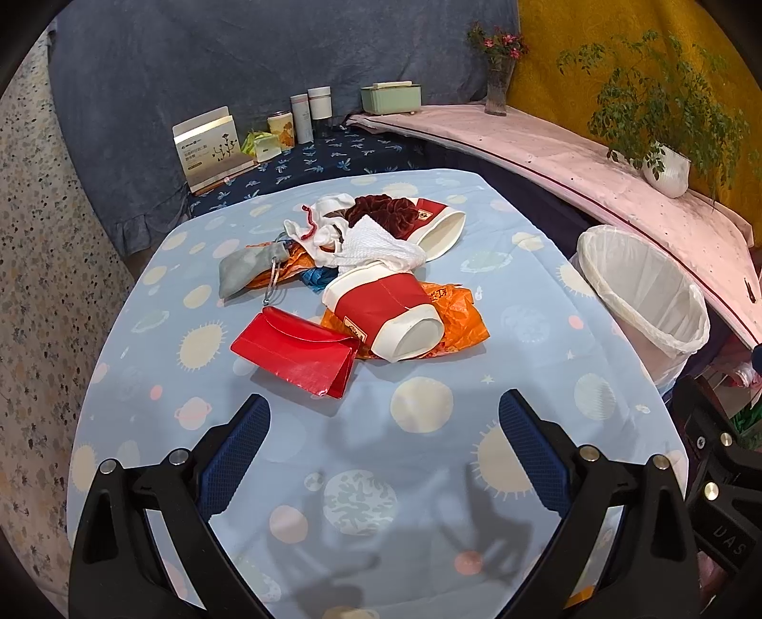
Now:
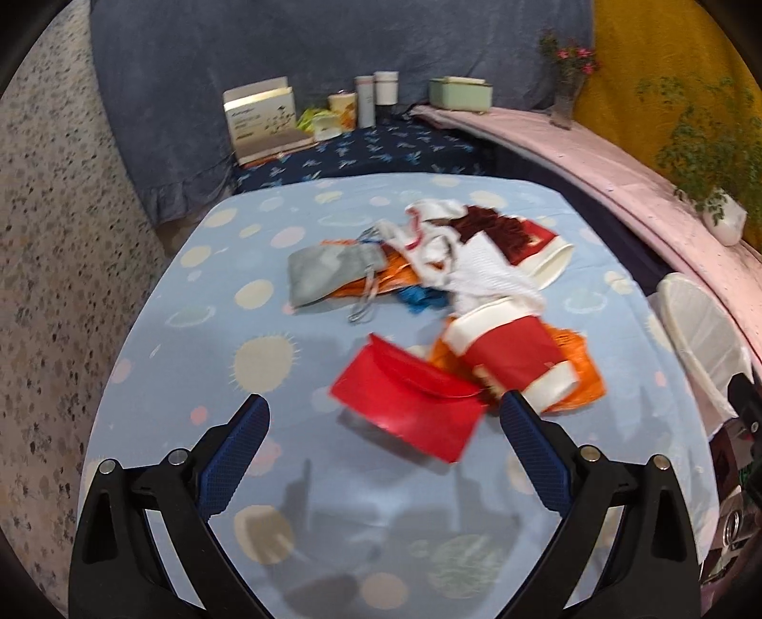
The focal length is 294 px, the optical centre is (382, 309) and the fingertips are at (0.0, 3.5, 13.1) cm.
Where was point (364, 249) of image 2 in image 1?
[274, 246]
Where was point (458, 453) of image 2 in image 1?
[340, 391]
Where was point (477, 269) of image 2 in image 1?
[357, 245]
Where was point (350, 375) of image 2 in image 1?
[246, 335]
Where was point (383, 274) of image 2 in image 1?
[286, 262]
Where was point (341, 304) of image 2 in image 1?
[260, 293]
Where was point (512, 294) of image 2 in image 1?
[381, 258]
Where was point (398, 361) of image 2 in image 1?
[282, 321]
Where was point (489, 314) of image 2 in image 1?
[356, 275]
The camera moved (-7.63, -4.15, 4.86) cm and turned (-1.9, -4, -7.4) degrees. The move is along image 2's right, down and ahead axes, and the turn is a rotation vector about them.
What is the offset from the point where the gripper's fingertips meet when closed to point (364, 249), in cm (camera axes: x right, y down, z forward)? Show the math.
Same point in image 1: (274, 246)
Lens distortion: too large to triangulate
Estimated depth ≈ 28.0 cm
Right of the camera = (x − centre x) × depth ÷ focal length = (364 − 382) × 28.0 ÷ 294 = -1.7 cm
Down from the camera = (y − centre y) × depth ÷ focal length = (249 − 309) × 28.0 ÷ 294 = -5.7 cm
From the fingertips = (right, down, depth) − fingertips = (-1.7, -5.7, 28.0) − (0.0, 3.5, 13.1) = (-1.7, -9.2, 14.9) cm
Would the fingertips close on that exact spot? no
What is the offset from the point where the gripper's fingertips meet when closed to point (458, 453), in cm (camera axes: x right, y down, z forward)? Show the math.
Same point in image 1: (340, 391)
Lens distortion: too large to triangulate
Estimated depth ≈ 15.4 cm
Right of the camera ≈ 4.5 cm
Down from the camera ≈ 8.5 cm
From the fingertips = (right, down, depth) − fingertips = (4.5, 8.5, 15.4) − (0.0, 3.5, 13.1) = (4.5, 5.0, 2.3) cm
Would the fingertips close on that exact spot? no
